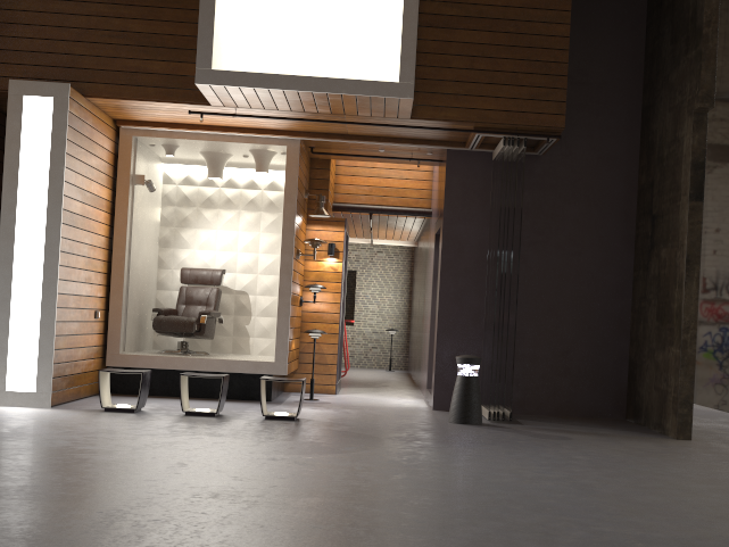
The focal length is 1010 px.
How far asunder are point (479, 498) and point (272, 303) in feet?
25.3

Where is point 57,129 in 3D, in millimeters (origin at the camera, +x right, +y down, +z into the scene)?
(-2897, -1363, 9844)

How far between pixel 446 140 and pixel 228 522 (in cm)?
726

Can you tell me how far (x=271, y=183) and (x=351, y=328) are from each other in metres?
8.19

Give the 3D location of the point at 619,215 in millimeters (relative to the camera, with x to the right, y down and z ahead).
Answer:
(2979, -681, 11636)

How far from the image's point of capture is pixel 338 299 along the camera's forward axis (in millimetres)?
13218

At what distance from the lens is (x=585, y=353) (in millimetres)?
11565

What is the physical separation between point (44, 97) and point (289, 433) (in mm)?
4067

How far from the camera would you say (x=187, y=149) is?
40.4 feet

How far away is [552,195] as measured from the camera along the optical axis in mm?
11659

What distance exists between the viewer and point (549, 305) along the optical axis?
11600mm

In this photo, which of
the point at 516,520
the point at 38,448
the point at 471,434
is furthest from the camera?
the point at 471,434

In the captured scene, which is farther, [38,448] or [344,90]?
[344,90]

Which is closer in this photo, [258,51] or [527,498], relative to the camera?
[527,498]

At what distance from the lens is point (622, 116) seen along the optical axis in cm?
1169

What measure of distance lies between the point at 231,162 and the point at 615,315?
5.21m

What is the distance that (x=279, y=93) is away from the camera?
9564 mm

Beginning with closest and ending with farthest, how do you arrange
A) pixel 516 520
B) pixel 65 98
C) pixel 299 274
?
pixel 516 520, pixel 65 98, pixel 299 274

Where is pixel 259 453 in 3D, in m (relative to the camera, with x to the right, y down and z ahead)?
(-0.75, 1.29, 7.26)

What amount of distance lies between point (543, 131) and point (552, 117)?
0.71ft

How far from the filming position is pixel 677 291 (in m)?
9.82

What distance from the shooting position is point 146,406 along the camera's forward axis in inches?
407
